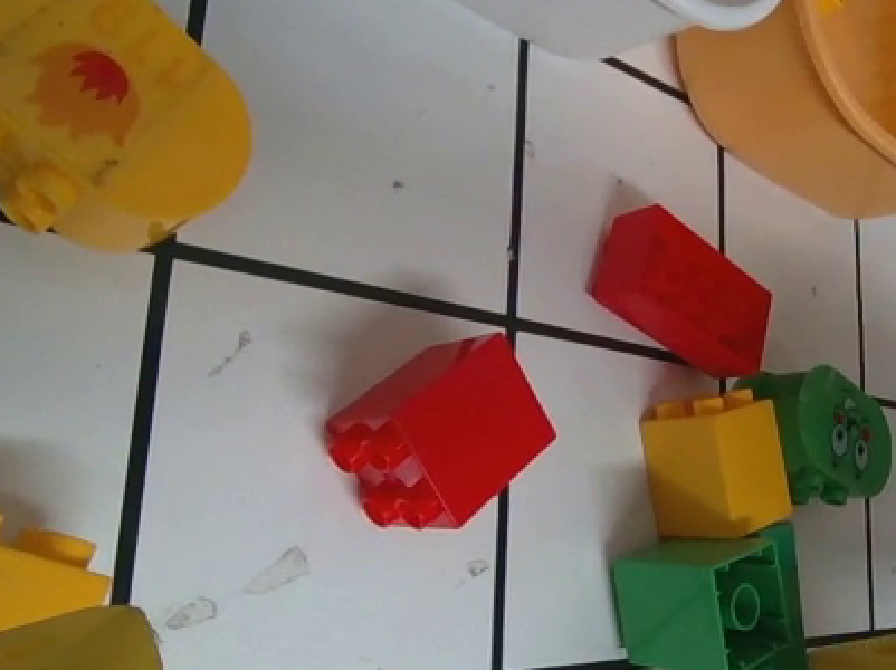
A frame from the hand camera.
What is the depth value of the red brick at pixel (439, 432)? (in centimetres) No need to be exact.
20 centimetres
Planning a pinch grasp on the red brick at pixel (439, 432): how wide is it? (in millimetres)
50 millimetres
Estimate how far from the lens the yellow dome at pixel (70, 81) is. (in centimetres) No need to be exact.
16 centimetres
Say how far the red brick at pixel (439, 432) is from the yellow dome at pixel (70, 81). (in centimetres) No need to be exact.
10 centimetres
